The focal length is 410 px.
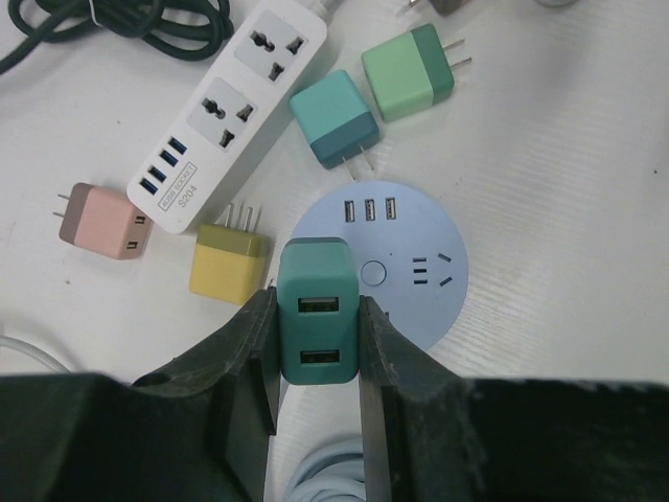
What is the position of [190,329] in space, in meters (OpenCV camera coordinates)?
(-0.103, 0.052, 0.282)

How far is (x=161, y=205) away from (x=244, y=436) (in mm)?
214

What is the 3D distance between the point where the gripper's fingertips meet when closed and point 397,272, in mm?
94

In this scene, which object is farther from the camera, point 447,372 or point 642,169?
point 642,169

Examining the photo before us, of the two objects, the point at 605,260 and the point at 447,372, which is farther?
the point at 605,260

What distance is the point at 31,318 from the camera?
29.8cm

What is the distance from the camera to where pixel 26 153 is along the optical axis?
0.967ft

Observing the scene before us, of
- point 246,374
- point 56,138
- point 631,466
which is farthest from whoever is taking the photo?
point 56,138

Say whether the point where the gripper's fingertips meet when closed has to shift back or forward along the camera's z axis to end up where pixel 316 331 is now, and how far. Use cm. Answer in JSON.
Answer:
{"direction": "back", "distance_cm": 2.3}

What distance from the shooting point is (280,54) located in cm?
24.0

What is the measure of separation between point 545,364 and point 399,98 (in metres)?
0.186

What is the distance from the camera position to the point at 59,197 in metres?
0.292

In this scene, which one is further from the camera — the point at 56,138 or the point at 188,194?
the point at 56,138

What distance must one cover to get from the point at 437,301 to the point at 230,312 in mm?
138

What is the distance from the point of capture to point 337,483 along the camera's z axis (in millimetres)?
232

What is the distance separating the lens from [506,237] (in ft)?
0.839

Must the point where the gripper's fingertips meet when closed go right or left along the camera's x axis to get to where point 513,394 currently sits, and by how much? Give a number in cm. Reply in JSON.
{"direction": "right", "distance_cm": 1.9}

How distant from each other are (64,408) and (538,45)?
298 millimetres

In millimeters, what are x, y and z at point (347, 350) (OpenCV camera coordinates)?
(3, 30, 129)

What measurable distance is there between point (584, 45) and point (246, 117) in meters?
0.212

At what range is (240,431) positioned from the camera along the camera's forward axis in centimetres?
6.6

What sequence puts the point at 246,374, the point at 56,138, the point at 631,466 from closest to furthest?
the point at 631,466 → the point at 246,374 → the point at 56,138

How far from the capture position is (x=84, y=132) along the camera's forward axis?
0.288 meters

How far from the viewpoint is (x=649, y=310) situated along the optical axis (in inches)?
9.73

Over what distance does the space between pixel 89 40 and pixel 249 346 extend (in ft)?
0.994

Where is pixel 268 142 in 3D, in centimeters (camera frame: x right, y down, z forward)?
(-4.6, -7.3, 26.5)

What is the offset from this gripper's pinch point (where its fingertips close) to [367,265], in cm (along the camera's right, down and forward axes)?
(2.1, -1.0, 8.7)
